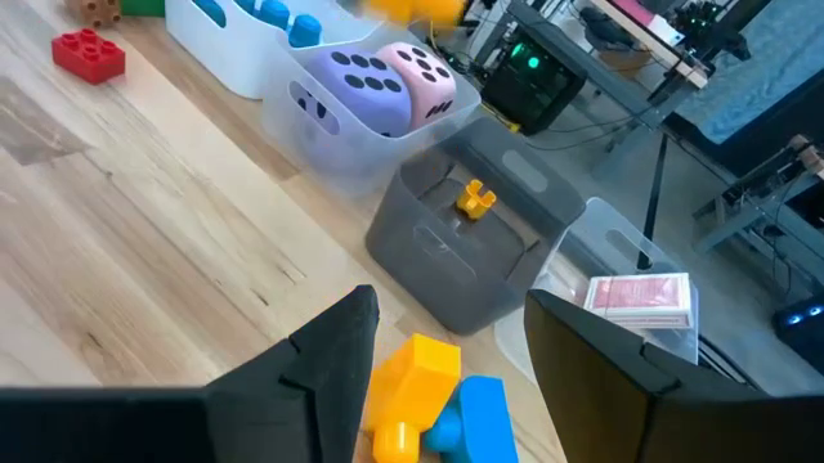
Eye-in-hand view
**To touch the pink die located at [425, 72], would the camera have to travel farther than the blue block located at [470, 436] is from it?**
yes

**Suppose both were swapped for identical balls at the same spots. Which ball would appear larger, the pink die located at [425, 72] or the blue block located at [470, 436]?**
the blue block

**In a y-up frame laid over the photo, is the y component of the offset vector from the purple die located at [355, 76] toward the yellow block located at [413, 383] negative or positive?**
negative

